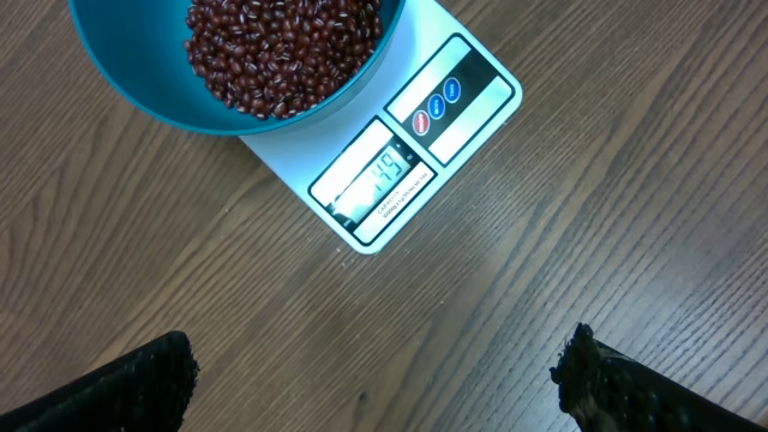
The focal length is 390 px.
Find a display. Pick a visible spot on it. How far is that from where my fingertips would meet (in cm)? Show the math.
Where the fingertips would meet: pixel (382, 355), depth ≈ 9.5 cm
Display: pixel (390, 167), depth ≈ 25.4 cm
Forward = object depth − fingertip depth = 25.4 − 9.5 = 15.9 cm
Right of the fingertips ≈ 0.4 cm
Down from the fingertips ≈ -6.6 cm
Straight-line distance = √(forward² + right² + down²) = √(15.9² + 0.4² + (-6.6)²) = 17.2 cm
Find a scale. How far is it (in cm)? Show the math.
Pixel: (366, 161)
Edges: (303, 200), (470, 33)
Apparent span = √((470 − 303)² + (200 − 33)²) = 236 px
True span ≈ 15.2 cm
Distance from the camera = focal length × true span / apparent span = 390 × 15.2 / 236 = 25.1 cm
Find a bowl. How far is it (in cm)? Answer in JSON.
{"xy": [135, 31], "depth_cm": 21.5}
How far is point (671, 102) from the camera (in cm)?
25.4
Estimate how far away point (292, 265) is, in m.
0.277
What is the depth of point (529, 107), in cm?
26.3
